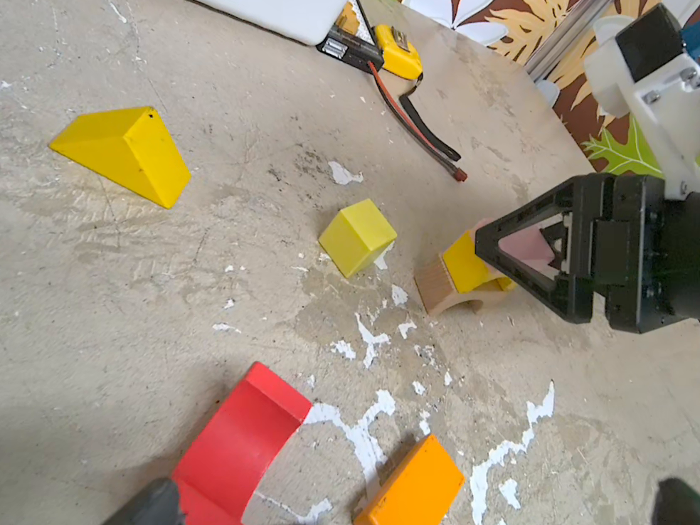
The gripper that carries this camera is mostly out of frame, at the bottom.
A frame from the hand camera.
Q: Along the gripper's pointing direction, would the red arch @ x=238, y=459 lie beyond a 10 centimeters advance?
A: No.
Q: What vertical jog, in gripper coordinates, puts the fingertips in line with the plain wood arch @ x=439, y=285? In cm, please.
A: 8.1 centimeters down.
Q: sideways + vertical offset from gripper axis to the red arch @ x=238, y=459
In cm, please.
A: 6.9 centimeters left, 7.1 centimeters down.
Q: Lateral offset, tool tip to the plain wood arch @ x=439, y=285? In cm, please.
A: 1.8 centimeters right.
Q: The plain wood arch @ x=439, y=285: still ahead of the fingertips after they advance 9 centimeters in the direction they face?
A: Yes.
